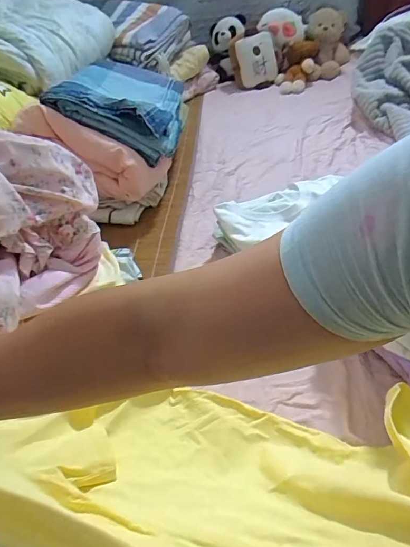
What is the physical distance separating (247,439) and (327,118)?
1137 millimetres

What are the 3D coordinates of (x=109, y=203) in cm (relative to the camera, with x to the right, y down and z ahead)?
(-22.5, -16.7, 95.1)

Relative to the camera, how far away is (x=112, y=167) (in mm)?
865

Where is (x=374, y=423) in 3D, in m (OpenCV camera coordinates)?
(0.234, 0.207, 0.563)

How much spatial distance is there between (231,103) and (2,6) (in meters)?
0.772

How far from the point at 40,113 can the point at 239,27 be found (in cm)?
115.2

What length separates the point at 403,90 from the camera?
1188 mm

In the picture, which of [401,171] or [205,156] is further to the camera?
[205,156]

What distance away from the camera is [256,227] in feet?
2.535

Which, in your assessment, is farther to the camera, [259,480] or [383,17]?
[383,17]

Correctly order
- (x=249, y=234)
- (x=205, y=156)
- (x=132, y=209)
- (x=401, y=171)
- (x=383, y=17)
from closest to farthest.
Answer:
(x=401, y=171)
(x=249, y=234)
(x=132, y=209)
(x=205, y=156)
(x=383, y=17)

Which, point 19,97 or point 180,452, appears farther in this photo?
point 19,97

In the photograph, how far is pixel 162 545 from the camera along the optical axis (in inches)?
14.15

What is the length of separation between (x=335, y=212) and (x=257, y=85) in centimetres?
156.9

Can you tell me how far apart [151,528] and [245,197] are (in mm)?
778

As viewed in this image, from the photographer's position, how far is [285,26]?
1.614 meters

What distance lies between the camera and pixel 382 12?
1593 millimetres

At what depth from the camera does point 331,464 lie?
486 millimetres

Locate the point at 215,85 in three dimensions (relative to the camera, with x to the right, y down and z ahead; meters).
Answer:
(0.043, -0.781, 1.667)

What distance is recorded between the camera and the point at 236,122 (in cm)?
134.7

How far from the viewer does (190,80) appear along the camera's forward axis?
156.1 centimetres

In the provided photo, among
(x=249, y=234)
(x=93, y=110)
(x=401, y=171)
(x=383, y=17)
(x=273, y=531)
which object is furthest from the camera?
(x=383, y=17)

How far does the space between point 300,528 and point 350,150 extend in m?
1.003
